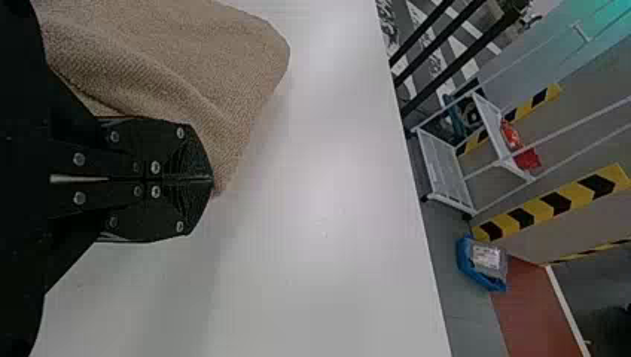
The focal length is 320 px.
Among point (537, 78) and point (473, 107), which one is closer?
point (537, 78)

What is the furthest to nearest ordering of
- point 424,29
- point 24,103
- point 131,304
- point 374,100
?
point 424,29 > point 374,100 > point 131,304 > point 24,103

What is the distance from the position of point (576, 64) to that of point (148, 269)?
2.371 metres

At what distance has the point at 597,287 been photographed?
8.977ft

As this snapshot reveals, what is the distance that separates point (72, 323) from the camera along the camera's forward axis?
0.158 m

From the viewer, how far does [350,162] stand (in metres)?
0.351

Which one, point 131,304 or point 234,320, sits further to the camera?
point 234,320

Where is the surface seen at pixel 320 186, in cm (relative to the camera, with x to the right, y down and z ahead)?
(0.0, 0.9, 30.6)

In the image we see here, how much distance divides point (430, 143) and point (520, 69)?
76.1cm

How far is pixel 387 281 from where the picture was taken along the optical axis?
29.1 centimetres

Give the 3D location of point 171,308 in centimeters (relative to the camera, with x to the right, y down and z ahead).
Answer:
(-8.5, 7.6, 18.5)

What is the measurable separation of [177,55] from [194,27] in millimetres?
38

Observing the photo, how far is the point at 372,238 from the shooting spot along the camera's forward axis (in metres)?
0.309

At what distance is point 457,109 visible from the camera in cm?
248.4

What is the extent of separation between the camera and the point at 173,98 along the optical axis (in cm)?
21.7

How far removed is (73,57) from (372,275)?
271mm

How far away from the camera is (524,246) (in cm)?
205.8

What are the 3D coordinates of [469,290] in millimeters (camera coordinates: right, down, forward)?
(805, 614, 1732)

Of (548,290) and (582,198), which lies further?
(548,290)

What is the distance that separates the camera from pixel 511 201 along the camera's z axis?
6.195ft

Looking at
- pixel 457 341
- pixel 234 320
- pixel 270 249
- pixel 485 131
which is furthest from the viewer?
pixel 485 131

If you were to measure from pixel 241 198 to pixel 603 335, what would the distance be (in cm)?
316.9

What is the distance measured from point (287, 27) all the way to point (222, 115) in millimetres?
253
